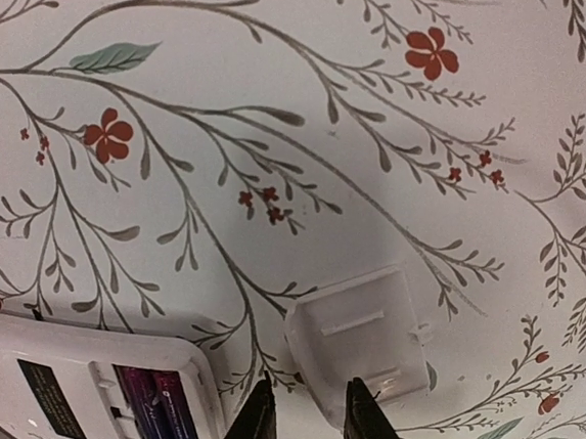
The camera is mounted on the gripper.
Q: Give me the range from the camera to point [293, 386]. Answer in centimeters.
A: 10.3
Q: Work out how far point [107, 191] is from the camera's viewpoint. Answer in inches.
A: 3.5
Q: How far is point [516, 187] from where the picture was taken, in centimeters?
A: 8.4
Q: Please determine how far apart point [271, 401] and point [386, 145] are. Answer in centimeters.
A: 7.5
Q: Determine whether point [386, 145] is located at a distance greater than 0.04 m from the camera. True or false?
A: true
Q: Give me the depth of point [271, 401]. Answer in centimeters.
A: 8.8
